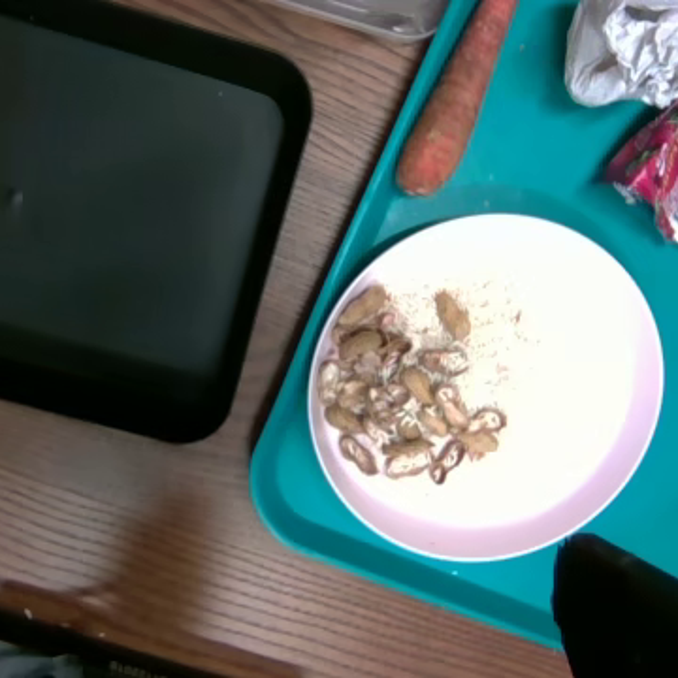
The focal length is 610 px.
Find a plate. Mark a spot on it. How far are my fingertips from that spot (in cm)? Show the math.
Where the fingertips would meet: pixel (259, 558), depth: about 9.5 cm
Plate: pixel (562, 345), depth: about 32.7 cm
Ahead = object depth - fingertip depth = 32.7 - 9.5 = 23.2 cm
Right of the fingertips: about 16.0 cm
Down from the fingertips: about -3.2 cm
Total distance = sqrt(ahead^2 + right^2 + down^2) = sqrt(23.2^2 + 16.0^2 + (-3.2)^2) = 28.4 cm
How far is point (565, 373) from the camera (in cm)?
33.0
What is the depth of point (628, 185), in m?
0.298
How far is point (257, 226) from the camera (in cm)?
31.5
